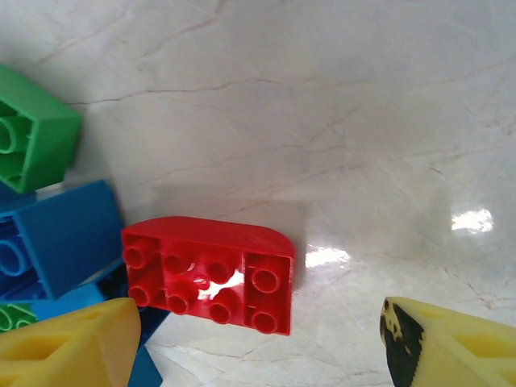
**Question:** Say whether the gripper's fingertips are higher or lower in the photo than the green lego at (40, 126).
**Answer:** The gripper's fingertips are lower in the photo.

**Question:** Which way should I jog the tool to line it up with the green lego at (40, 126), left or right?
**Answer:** For the green lego at (40, 126), it's left.

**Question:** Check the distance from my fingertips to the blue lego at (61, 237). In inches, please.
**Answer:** Estimated at 2.9 inches.

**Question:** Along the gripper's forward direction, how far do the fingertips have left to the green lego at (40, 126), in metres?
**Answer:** Roughly 0.038 metres.

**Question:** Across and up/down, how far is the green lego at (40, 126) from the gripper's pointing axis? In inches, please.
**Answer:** Go 2.9 inches left and 1.8 inches up.

